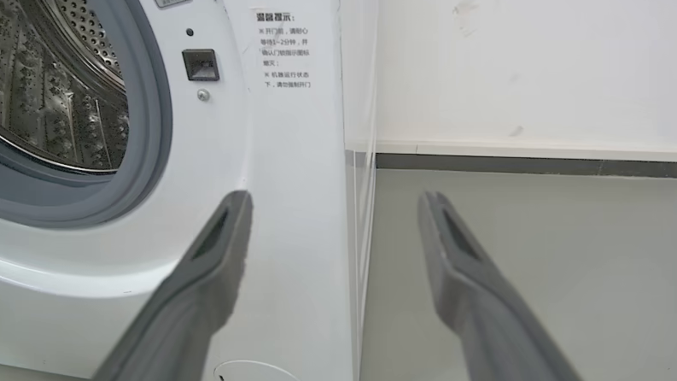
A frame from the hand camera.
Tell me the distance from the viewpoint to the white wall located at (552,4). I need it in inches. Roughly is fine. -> Approximately 30 inches.
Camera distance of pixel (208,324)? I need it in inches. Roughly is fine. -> About 3 inches.
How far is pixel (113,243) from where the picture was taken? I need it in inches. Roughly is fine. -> Close to 16 inches.
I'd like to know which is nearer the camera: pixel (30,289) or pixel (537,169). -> Pixel (30,289), it seems.
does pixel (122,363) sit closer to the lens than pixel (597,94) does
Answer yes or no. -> Yes.
